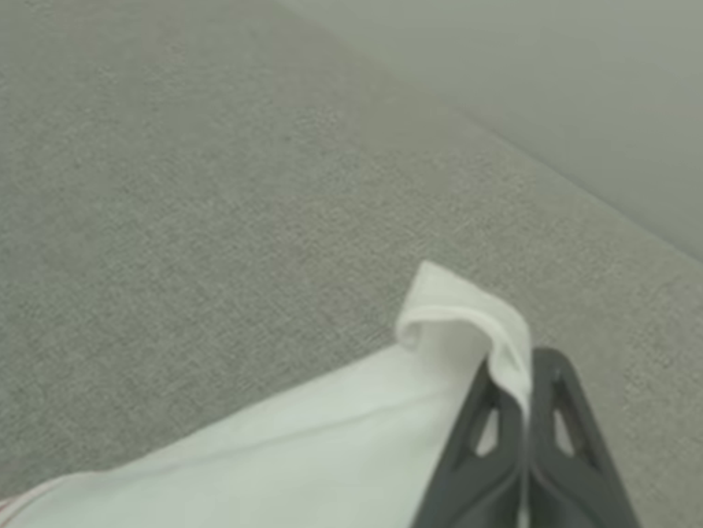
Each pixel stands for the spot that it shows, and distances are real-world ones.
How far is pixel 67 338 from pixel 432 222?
0.126 meters

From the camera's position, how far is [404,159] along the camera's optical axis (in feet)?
0.974

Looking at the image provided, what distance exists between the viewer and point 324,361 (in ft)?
0.695

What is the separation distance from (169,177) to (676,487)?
216 mm

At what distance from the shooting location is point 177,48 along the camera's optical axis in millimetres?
367

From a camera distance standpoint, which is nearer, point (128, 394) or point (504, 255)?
point (128, 394)

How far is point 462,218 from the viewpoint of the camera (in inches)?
10.53

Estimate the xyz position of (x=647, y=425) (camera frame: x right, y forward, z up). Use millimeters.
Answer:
(89, 189, -49)

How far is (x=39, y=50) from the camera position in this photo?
0.363m

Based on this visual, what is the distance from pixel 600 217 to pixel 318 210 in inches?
4.66

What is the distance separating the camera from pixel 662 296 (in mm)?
236

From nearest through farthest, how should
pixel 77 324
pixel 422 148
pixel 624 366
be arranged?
pixel 624 366
pixel 77 324
pixel 422 148

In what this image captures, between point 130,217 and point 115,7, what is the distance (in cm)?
18.4

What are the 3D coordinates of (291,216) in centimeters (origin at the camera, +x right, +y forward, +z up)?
(-2.1, 26.6, 1.8)

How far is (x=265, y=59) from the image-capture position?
361mm

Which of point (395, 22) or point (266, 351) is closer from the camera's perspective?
point (266, 351)

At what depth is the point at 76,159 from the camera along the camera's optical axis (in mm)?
293

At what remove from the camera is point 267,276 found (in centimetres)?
24.1

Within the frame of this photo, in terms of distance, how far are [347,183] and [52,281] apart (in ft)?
0.352

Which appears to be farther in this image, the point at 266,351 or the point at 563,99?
the point at 563,99

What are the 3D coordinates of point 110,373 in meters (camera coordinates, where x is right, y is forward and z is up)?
(-0.068, 0.214, -0.032)

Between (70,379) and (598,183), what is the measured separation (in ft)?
1.624

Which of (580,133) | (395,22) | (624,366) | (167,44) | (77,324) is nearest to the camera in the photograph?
(624,366)
